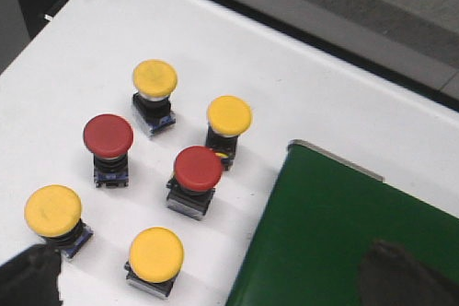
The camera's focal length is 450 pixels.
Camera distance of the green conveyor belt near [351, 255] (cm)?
34.2 cm, roughly.
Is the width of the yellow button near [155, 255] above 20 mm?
Yes.
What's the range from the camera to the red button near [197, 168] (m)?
It's about 0.349 m away.
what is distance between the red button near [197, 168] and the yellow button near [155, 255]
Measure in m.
That's roughly 0.075 m.
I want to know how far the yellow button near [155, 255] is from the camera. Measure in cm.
It's 31.4 cm away.
